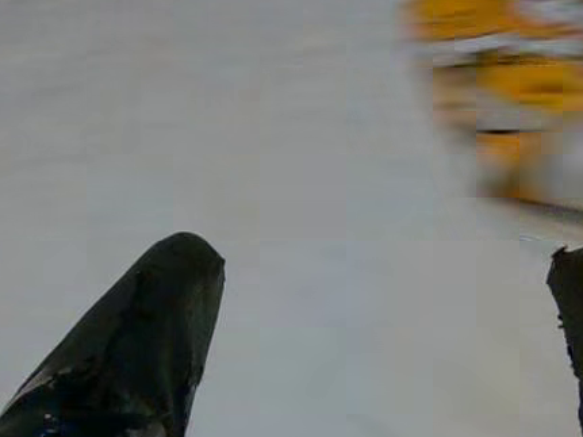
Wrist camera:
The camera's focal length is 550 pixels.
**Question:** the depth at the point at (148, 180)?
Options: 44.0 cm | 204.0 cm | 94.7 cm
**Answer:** 44.0 cm

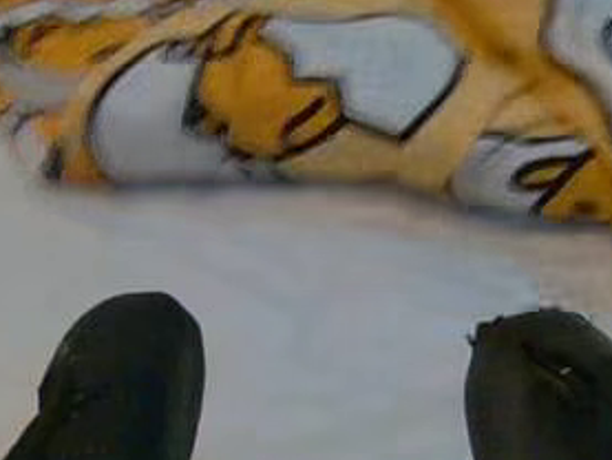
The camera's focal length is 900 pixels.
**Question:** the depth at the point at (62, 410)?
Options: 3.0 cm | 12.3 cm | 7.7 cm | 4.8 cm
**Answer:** 7.7 cm

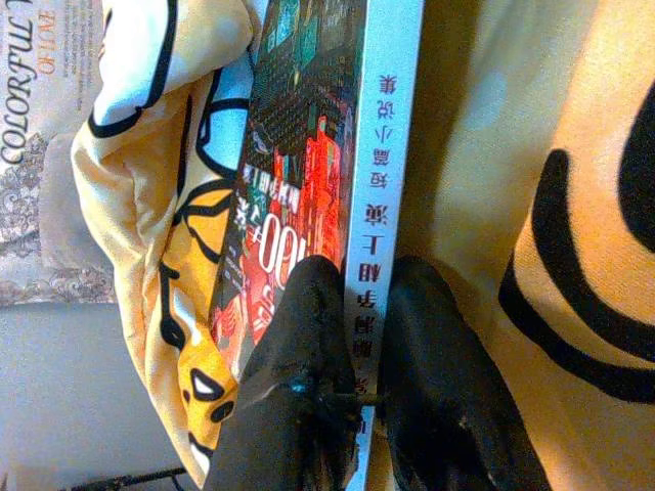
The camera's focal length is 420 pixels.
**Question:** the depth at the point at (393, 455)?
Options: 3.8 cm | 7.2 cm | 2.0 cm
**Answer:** 7.2 cm

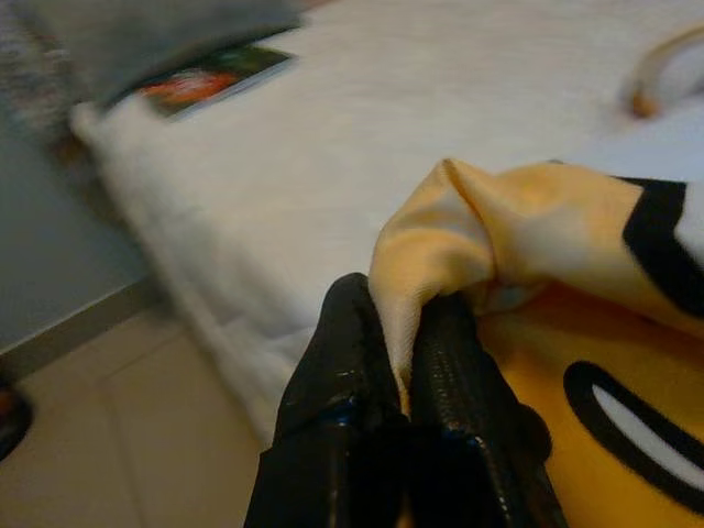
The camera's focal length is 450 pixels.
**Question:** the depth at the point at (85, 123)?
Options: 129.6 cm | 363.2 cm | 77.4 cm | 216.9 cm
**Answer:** 77.4 cm

